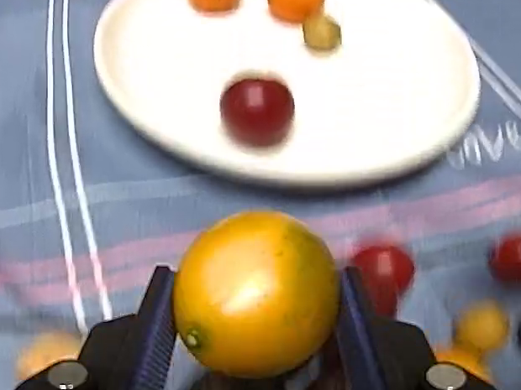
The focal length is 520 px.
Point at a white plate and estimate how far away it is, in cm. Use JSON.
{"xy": [382, 105], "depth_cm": 33.2}
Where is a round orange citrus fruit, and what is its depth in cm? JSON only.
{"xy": [256, 283], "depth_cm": 10.1}
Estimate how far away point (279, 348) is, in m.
0.099
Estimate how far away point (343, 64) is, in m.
0.361
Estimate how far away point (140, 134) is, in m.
0.303
